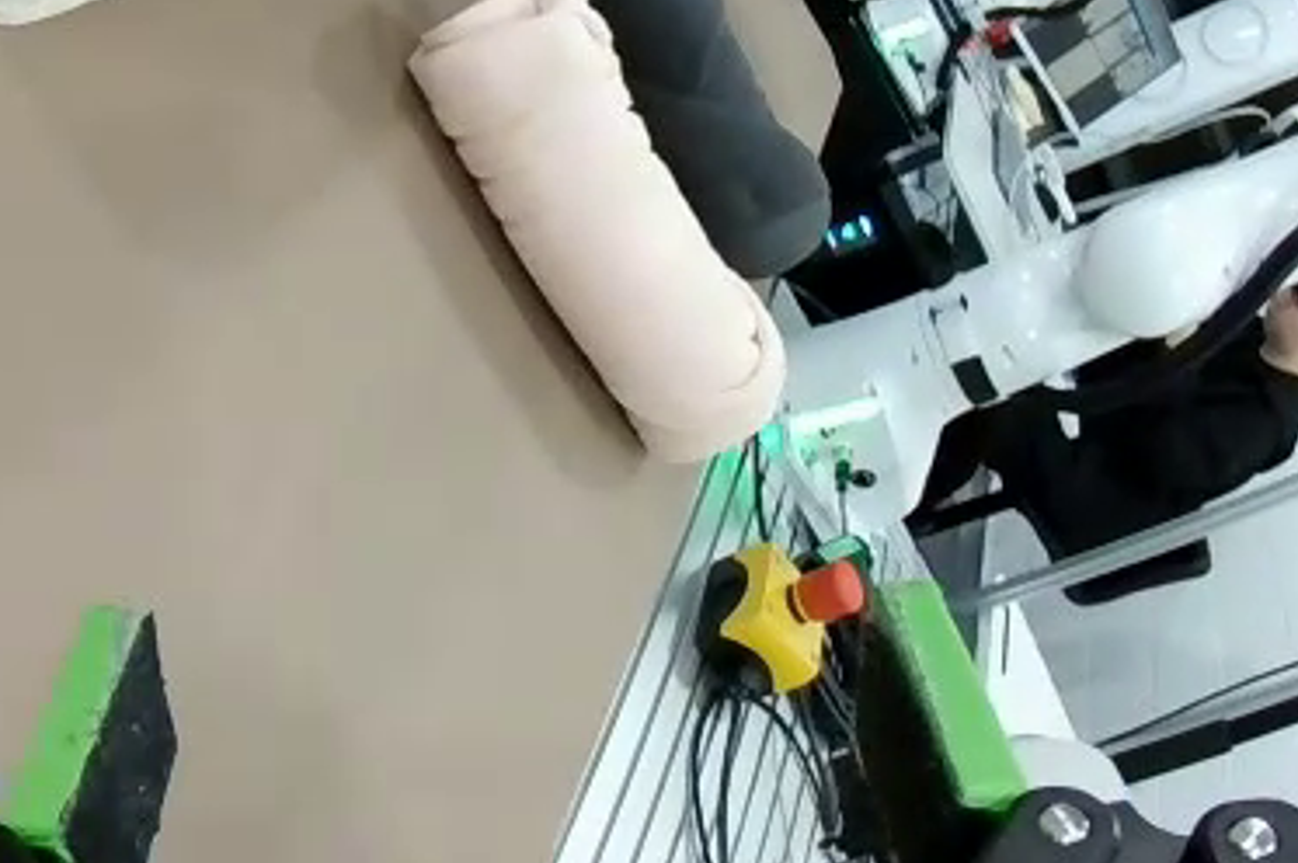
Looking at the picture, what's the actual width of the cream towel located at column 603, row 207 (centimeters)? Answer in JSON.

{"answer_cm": 7.2}

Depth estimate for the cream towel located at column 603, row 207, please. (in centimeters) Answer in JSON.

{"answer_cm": 49.7}

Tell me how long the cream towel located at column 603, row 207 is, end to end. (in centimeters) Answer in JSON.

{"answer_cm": 21.4}

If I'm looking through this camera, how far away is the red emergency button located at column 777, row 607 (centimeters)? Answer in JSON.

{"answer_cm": 81.2}

